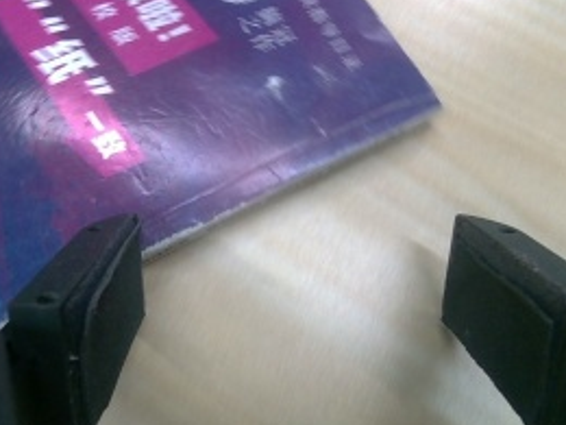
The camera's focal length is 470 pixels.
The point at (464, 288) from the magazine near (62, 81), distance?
0.104 meters
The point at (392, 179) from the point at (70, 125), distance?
0.080 meters
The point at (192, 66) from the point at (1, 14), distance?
0.054 meters
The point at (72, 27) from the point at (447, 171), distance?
0.104 meters
